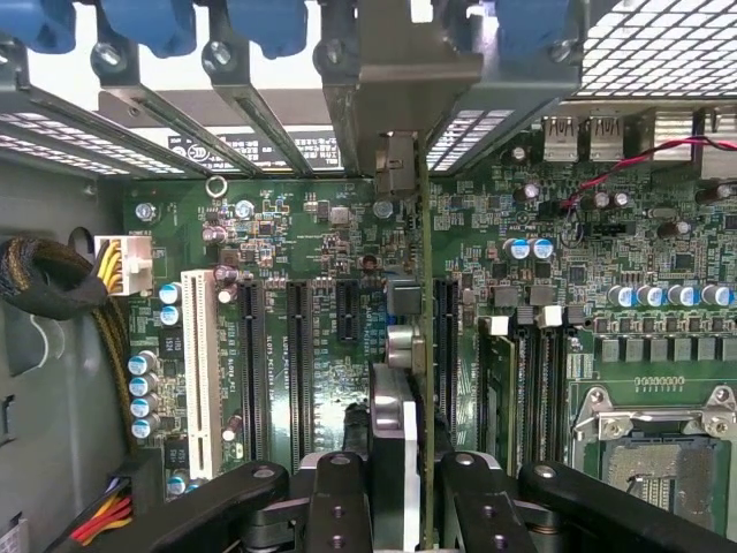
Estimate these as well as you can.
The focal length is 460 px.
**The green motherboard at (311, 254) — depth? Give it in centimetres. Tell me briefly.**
19.1 cm or so.

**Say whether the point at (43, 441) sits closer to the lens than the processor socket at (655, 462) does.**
Yes

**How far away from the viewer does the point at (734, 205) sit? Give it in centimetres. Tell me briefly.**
The camera is 19.1 cm from the point at (734, 205).

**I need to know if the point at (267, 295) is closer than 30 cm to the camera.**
Yes

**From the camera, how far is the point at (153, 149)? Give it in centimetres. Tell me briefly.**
Approximately 13.7 cm.

